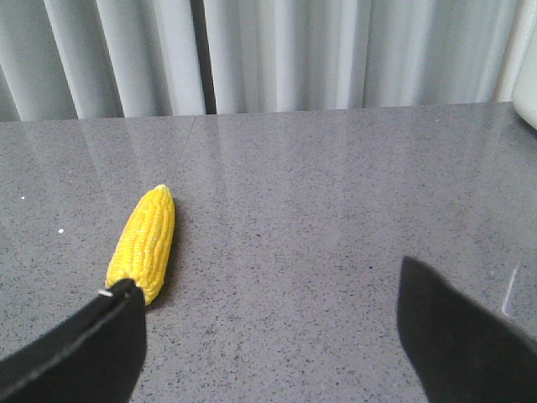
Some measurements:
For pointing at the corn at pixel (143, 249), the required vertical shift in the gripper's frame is down.
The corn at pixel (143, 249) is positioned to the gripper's left.
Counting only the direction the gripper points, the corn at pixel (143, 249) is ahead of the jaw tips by 23.7 cm.
